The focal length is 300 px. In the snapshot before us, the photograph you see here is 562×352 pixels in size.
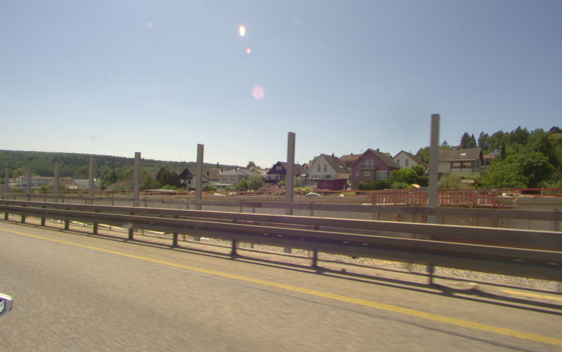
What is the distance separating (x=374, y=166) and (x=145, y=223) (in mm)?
74691

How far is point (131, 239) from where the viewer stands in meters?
8.48

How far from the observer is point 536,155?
2371 inches

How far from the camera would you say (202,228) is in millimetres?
6870

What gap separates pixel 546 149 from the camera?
233ft

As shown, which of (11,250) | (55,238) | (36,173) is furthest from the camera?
(36,173)

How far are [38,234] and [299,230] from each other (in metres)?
8.39

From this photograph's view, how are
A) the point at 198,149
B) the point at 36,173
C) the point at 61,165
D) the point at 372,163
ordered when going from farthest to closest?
the point at 372,163
the point at 36,173
the point at 61,165
the point at 198,149

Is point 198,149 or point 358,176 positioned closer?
point 198,149

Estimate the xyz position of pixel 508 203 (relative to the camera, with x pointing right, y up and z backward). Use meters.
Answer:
(18.98, -2.18, -25.13)

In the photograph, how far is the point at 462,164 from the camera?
74100 mm

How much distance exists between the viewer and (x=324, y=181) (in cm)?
7218

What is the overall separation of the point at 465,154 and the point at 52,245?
297 feet

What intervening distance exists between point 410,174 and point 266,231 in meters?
69.8

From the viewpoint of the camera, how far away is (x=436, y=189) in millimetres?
8916

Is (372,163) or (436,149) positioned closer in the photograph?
(436,149)

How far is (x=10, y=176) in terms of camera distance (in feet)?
89.8

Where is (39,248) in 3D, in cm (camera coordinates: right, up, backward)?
(-587, -170, -715)

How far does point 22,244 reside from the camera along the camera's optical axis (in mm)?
7669

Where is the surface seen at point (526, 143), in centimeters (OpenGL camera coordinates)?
(6267, 780, -7709)

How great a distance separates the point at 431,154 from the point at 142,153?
48.6 ft

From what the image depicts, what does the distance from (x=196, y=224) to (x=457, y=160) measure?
8510 centimetres

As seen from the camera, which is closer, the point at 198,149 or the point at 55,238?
the point at 55,238
